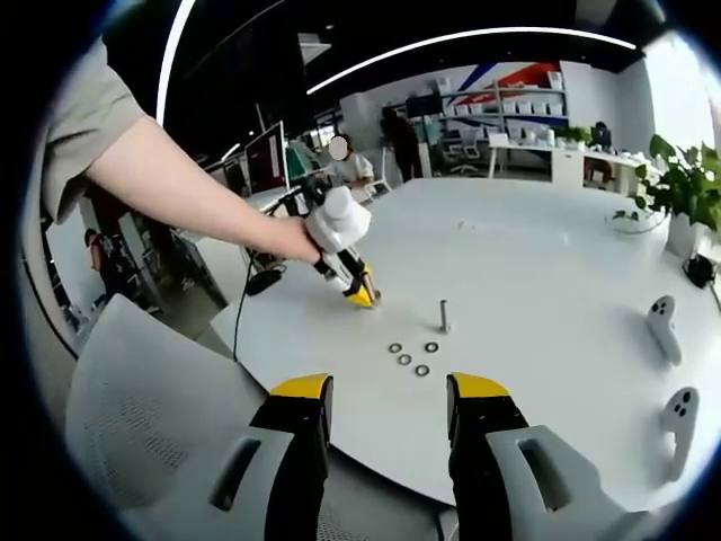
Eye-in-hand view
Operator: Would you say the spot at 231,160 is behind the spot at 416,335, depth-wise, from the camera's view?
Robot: Yes
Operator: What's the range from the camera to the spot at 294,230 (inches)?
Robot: 12.1 in
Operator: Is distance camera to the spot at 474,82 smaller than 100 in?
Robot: No
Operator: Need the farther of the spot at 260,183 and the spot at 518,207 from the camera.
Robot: The spot at 260,183
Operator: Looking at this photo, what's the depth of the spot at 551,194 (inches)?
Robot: 28.2 in
